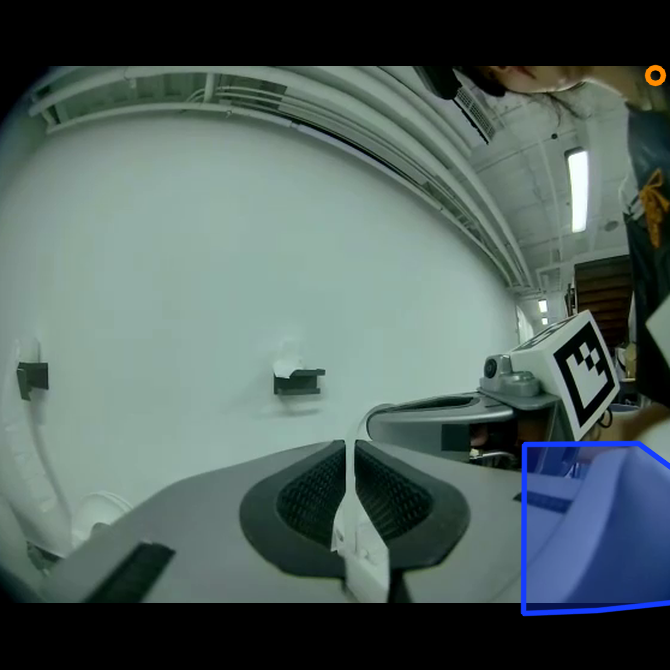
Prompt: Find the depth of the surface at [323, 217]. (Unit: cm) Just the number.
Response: 87.8

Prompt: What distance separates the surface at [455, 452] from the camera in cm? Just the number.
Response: 8.6

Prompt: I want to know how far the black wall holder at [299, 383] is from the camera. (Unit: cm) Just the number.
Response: 69.5

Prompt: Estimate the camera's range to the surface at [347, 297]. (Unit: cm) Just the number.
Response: 88.2

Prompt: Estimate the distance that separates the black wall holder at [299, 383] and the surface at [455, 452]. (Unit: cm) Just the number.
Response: 65.8

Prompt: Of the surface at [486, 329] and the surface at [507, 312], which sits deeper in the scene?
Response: surface at [507, 312]

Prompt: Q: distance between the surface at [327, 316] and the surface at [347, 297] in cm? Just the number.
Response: 15.6

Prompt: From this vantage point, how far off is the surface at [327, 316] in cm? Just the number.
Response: 81.4

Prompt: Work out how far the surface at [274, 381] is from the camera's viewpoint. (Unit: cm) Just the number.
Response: 66.2

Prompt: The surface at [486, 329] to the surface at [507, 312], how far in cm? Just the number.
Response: 151.1

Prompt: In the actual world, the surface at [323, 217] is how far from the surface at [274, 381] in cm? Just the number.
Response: 83.7

